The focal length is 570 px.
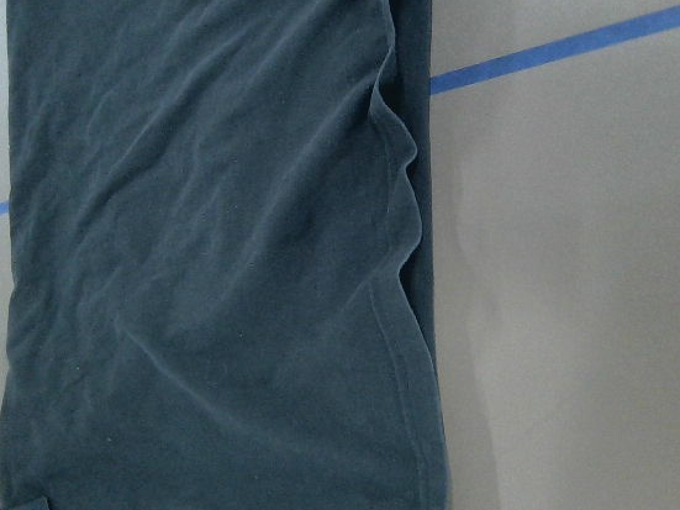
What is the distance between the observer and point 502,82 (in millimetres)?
297

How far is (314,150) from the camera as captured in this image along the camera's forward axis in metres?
0.332

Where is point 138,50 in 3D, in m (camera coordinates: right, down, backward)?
(-0.142, -0.145, -0.400)

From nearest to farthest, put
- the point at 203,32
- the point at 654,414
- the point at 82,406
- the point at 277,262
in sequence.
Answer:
1. the point at 654,414
2. the point at 277,262
3. the point at 203,32
4. the point at 82,406

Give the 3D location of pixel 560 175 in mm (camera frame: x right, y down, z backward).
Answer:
(110, -39, -284)

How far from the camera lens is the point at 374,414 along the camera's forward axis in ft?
1.054

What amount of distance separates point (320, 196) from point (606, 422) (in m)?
0.189

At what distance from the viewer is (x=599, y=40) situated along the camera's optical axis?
0.905 ft

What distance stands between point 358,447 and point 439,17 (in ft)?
0.802

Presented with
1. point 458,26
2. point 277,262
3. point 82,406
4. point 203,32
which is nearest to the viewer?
point 458,26

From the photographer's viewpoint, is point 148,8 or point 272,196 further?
point 148,8

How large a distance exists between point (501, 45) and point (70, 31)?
325 mm

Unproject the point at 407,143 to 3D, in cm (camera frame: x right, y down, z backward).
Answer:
(3.6, -6.0, -30.6)

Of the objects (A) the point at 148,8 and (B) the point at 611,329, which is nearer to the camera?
(B) the point at 611,329

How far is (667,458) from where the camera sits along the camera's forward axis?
0.863 feet

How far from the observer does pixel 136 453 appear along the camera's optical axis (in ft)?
1.299

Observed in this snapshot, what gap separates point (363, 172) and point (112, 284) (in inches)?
8.23

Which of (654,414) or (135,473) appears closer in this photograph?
(654,414)

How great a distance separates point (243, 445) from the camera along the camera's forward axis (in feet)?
1.165

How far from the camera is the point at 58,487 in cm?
43.4

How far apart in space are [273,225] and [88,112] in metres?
0.189

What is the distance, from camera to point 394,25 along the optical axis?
313 mm
